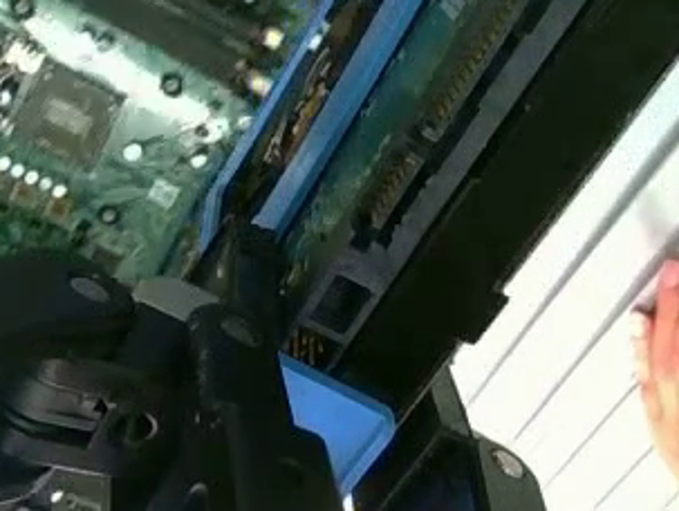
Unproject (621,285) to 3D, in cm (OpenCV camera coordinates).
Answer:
(15.7, 1.8, 51.2)

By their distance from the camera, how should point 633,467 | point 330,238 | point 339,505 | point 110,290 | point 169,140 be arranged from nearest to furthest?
point 339,505, point 110,290, point 330,238, point 169,140, point 633,467

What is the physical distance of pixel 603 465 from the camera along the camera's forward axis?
1.852ft

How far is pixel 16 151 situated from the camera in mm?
435

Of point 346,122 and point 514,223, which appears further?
point 346,122

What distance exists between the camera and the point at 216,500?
82 millimetres

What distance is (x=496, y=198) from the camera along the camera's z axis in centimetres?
11.9

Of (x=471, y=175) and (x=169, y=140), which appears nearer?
(x=471, y=175)

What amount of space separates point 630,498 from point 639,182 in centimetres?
21.7

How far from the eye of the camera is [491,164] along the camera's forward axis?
0.117m

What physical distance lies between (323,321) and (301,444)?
38 mm

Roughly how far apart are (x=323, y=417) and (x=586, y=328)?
1.399 feet

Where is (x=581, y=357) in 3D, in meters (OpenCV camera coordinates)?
(0.141, 0.061, 0.530)

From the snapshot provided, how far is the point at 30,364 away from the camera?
95mm

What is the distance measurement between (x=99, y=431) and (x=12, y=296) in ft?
0.064

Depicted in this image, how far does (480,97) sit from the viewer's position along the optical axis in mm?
116

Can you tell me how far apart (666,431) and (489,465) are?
0.439 meters

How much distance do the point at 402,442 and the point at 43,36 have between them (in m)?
0.341

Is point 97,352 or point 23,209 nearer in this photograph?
point 97,352

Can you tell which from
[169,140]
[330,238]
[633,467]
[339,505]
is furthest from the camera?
[633,467]

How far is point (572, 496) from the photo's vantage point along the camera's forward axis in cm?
57.4

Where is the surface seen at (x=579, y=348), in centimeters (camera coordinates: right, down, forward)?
(13.9, 5.5, 52.8)

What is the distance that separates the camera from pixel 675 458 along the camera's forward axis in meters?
0.527
